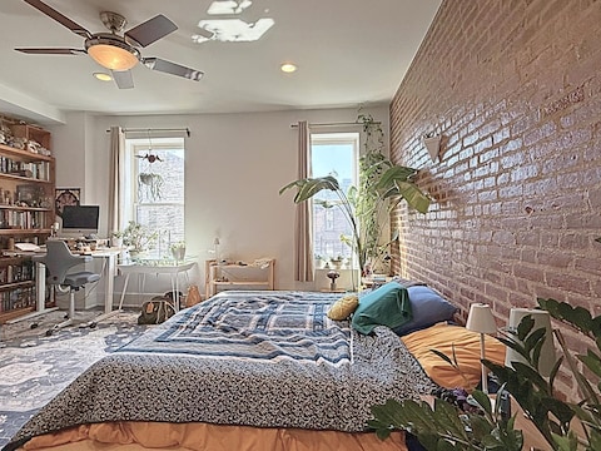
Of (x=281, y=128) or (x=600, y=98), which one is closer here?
(x=600, y=98)

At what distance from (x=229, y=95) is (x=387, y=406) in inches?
182

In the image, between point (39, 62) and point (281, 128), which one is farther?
point (281, 128)

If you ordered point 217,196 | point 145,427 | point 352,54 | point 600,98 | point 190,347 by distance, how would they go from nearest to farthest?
1. point 600,98
2. point 145,427
3. point 190,347
4. point 352,54
5. point 217,196

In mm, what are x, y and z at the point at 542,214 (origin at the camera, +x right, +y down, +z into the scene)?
(894, -39, 1577)

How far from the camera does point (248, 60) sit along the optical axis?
386cm

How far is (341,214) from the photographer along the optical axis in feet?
18.4

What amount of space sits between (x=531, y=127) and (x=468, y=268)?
0.97m

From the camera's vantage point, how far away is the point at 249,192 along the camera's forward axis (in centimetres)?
562

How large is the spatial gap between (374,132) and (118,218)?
11.6 feet

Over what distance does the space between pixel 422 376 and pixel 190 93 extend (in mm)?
4103

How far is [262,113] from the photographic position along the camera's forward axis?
560 cm

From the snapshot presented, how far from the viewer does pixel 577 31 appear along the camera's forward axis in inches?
53.2

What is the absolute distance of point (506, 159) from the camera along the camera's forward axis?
1.91 m

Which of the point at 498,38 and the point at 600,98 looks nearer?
the point at 600,98

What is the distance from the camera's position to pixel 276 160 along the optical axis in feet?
18.3

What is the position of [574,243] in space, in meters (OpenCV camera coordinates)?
(0.88, 0.06, 1.38)

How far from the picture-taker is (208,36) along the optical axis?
338 cm

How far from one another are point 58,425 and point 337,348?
129 centimetres

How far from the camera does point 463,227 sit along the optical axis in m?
2.49

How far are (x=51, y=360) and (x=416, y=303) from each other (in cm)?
308

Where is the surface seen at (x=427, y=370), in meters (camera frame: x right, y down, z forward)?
(0.53, 0.61, 1.79)

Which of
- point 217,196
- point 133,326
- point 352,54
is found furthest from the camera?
point 217,196
